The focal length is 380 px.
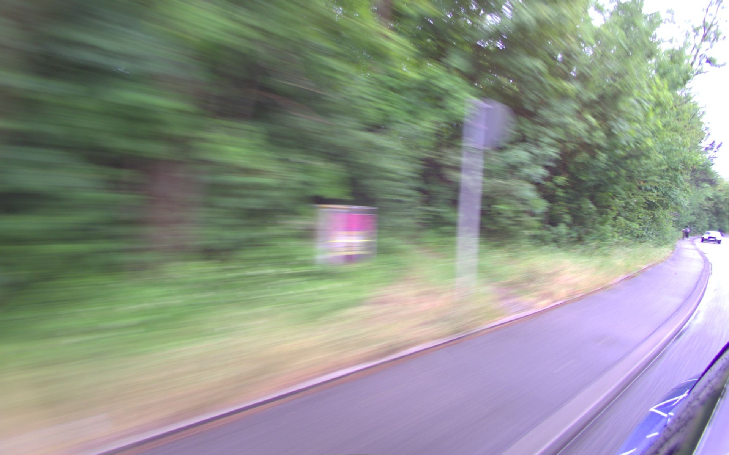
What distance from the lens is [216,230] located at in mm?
4123

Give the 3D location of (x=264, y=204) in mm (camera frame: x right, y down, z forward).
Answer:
(-1094, -200, 4326)

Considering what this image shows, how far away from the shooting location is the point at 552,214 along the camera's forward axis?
11779 millimetres

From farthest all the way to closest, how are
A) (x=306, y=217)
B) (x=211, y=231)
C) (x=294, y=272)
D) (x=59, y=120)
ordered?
(x=306, y=217)
(x=294, y=272)
(x=211, y=231)
(x=59, y=120)

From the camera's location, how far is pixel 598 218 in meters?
14.2

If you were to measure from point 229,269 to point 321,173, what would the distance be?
170 centimetres

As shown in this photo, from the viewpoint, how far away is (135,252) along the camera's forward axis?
3.79 m

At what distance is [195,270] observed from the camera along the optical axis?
3592 mm

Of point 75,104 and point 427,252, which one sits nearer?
point 75,104

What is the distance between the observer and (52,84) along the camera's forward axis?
2.78 meters

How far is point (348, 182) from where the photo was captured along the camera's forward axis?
6712 millimetres

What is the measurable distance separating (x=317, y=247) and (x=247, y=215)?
0.93m

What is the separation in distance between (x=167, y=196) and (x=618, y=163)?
1295cm

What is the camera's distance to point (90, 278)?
3.68 metres

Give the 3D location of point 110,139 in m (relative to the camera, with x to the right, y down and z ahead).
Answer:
(-2.31, -0.75, 3.49)

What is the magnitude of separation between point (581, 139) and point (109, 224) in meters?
10.8

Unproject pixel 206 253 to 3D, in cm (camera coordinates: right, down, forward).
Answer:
(-187, 35, 459)

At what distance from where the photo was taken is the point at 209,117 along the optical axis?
14.1 feet

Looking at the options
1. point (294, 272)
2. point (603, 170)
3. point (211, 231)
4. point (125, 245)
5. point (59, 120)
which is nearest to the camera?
point (59, 120)

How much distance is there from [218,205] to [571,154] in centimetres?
946

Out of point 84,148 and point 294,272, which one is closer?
point 84,148

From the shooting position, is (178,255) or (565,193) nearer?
(178,255)

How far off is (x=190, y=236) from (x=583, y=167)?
9.69 metres
